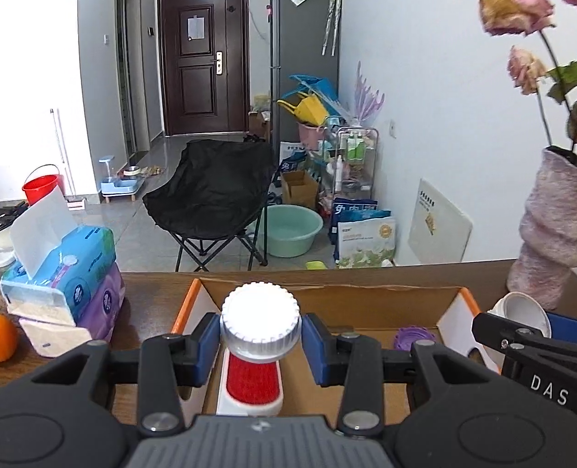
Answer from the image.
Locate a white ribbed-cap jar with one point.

[260, 312]

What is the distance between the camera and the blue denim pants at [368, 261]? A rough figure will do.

not in frame

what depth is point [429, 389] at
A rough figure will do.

7 cm

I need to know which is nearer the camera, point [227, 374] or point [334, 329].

point [227, 374]

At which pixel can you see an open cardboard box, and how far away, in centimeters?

[356, 302], 40 cm

